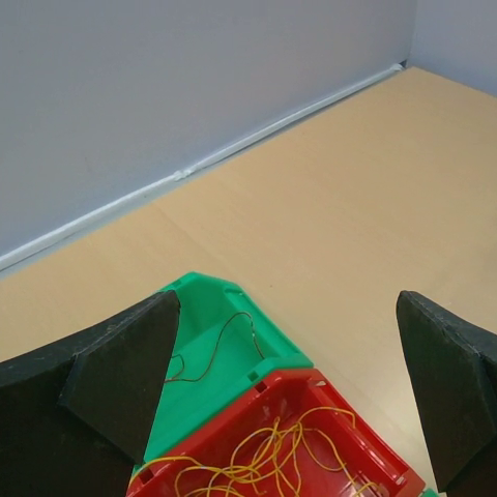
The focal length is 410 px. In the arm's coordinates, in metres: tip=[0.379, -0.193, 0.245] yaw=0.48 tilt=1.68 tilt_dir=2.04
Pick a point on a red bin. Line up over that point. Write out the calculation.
Red bin: at (315, 375)
Where the gripper would land: (302, 480)
Offset right in the image ≈ 0.011 m
Offset up in the image ≈ 0.069 m
Image right, in the arm's axes = (cos(yaw), sin(yaw)) = (cos(0.48), sin(0.48)) = (0.887, 0.462)
Image up, in the arm's axes = (-sin(yaw), cos(yaw)) = (-0.462, 0.887)
Move = offset right × image right + offset up × image up = 0.011 × (0.887, 0.462) + 0.069 × (-0.462, 0.887) = (-0.022, 0.066) m
Target = tip + move = (0.379, -0.193) + (-0.022, 0.066) = (0.357, -0.127) m
Distance to move = √((-0.022)² + 0.066²) = 0.070 m
Lined up already (within 0.02 m)? 0.070 ≥ 0.02, so no
